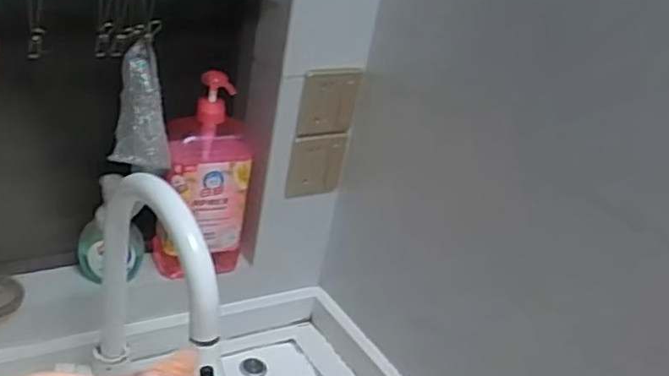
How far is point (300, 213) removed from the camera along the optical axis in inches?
52.23

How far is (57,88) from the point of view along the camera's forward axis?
2.534ft

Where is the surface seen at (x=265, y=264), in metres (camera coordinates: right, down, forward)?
(-0.150, 0.163, 1.403)

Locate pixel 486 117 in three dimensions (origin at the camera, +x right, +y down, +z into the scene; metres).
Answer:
(0.226, -0.106, 1.085)

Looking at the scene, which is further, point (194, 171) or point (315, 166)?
point (315, 166)

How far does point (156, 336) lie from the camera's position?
0.81 m

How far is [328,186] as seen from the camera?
97.4 cm

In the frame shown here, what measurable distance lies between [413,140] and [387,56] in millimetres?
155

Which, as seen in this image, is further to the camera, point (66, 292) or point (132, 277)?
point (132, 277)

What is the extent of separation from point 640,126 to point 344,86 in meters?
0.43

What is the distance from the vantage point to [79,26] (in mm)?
746

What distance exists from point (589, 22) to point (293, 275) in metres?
0.69

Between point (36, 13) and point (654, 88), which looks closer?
point (36, 13)

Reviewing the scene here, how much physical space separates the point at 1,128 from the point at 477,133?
70.8 cm

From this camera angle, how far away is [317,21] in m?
1.05

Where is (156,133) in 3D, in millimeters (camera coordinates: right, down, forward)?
(-219, -66, 794)

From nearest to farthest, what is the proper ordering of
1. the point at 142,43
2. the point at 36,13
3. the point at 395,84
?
the point at 36,13, the point at 142,43, the point at 395,84

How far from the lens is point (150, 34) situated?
75.3 cm

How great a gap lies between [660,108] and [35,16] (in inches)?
32.24

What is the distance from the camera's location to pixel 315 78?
86.9 centimetres

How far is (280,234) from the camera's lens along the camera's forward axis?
137.2 centimetres

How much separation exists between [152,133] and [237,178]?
0.438ft

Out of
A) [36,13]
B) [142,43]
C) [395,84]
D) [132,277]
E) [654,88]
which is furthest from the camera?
[395,84]
